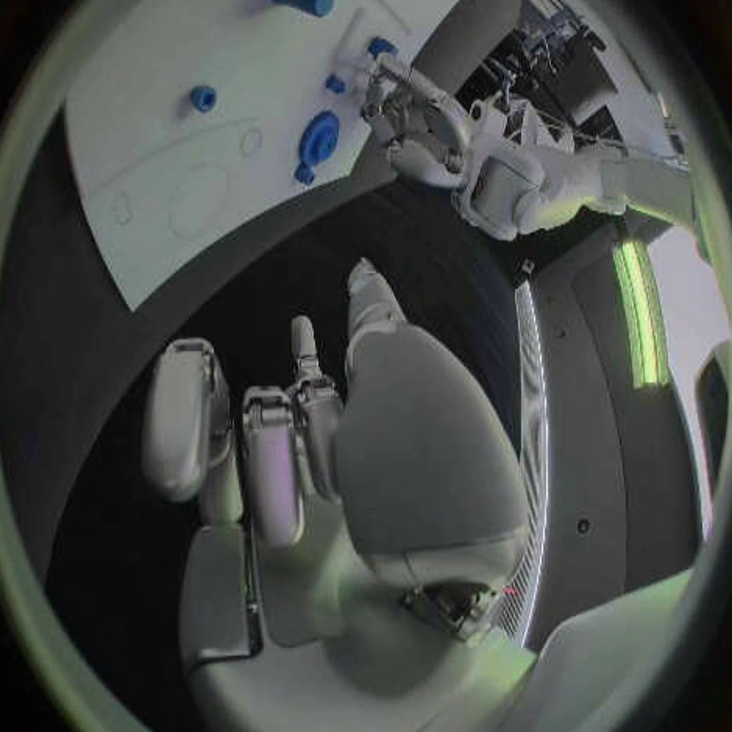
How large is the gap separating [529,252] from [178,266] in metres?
3.446

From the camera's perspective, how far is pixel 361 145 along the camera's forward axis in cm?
29.7

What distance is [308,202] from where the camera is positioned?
318 millimetres

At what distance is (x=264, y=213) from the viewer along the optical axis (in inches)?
9.31

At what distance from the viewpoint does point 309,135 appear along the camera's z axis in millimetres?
175

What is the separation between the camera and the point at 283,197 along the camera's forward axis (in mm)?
240

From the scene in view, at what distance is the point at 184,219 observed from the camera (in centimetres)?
12.4

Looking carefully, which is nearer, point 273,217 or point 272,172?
point 272,172

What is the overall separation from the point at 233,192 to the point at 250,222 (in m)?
0.077

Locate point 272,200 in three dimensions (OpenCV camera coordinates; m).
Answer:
(-0.119, -0.172, 0.224)

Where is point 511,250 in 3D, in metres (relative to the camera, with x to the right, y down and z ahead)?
(2.012, -1.270, 2.360)

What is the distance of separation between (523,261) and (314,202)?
10.522 ft

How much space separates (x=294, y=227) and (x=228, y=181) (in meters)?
0.208

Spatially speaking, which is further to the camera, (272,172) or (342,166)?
(342,166)

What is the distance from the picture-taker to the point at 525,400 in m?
1.522

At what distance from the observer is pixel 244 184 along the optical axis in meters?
0.163

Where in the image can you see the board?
(177,116)
